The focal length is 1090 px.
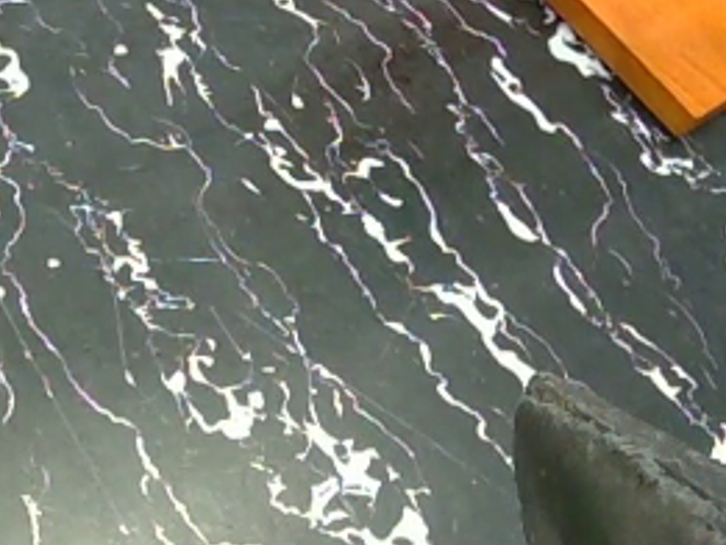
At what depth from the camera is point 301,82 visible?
54.9cm

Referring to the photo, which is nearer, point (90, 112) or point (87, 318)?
point (87, 318)

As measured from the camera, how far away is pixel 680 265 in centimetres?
57.1

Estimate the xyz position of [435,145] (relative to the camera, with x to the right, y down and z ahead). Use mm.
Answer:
(35, -63, 557)

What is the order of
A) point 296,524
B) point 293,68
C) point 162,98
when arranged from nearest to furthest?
point 296,524, point 162,98, point 293,68

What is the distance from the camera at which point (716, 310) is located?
0.564 meters

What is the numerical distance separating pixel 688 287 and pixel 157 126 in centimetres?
27.3

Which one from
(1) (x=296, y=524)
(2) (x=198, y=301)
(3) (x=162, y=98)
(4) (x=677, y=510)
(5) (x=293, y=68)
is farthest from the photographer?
(5) (x=293, y=68)

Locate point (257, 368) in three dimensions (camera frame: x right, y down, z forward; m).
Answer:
(-0.045, 0.041, 0.462)

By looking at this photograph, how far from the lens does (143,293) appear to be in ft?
1.510

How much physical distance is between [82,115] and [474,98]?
0.678 feet

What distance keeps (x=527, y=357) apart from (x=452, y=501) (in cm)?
8.4

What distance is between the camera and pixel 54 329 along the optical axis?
0.438 meters

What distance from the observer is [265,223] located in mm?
499

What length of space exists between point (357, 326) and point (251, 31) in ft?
0.559

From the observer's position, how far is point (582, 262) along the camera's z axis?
551 mm

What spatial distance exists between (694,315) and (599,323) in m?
0.053

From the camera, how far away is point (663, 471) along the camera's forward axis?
0.109 meters

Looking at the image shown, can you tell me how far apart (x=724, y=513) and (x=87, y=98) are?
445 mm

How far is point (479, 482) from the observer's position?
18.57 inches

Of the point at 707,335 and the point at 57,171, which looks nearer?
the point at 57,171

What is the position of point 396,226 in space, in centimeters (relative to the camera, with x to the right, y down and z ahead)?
(1.4, -2.2, 52.4)

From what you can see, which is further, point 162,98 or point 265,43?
point 265,43
